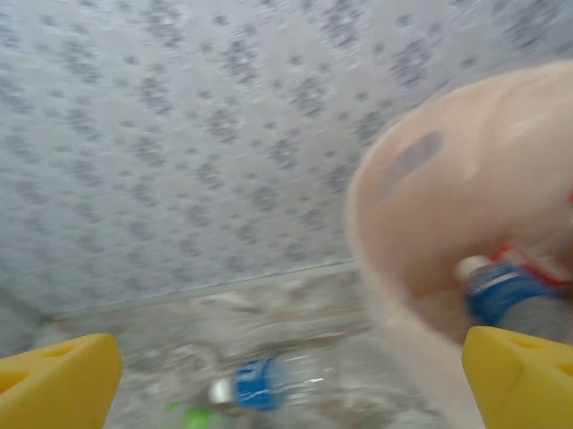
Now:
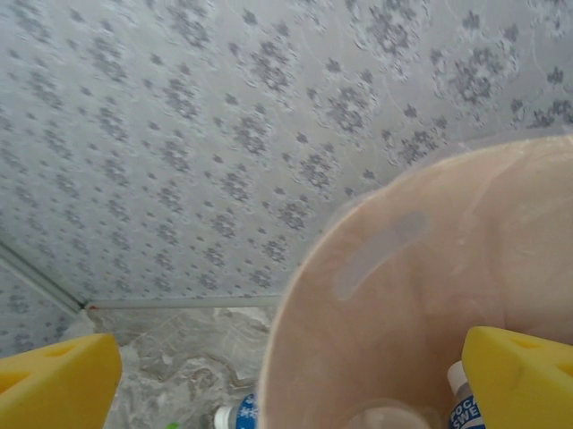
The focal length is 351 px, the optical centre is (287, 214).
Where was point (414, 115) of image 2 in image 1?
[365, 99]
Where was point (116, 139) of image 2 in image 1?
[88, 140]
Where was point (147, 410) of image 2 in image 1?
[138, 402]
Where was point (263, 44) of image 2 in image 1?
[233, 43]
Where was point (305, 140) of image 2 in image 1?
[273, 127]
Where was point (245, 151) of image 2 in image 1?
[218, 141]
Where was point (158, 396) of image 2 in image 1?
[148, 387]
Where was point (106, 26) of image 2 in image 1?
[78, 29]
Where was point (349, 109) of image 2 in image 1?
[311, 96]
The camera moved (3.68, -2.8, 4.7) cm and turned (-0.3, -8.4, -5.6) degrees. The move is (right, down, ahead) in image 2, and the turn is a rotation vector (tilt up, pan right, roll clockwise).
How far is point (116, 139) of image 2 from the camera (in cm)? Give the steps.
In image 1: (88, 140)
Lens distortion: small
Without the rotation = (88, 140) rotated by (0.3, 8.4, 5.6) degrees = (158, 128)
Disparity in x = 158 - 116 = 42 px
Pixels from centre = 158 - 287 = -129 px
Depth = (focal length * move right - pixels from centre * move ahead) / disparity = (351 * 3.68 - (-129) * 4.7) / 42 = (1291.68 - (-606.3)) / 42 = 1897.98 / 42 = 45.2 cm
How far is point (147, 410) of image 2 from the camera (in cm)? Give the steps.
In image 1: (138, 402)
Lens distortion: small
Without the rotation = (138, 402) rotated by (0.3, 8.4, 5.6) degrees = (180, 378)
Disparity in x = 180 - 147 = 33 px
Pixels from centre = 180 - 287 = -107 px
Depth = (focal length * move right - pixels from centre * move ahead) / disparity = (351 * 3.68 - (-107) * 4.7) / 33 = (1291.68 - (-502.9)) / 33 = 1794.58 / 33 = 54.4 cm
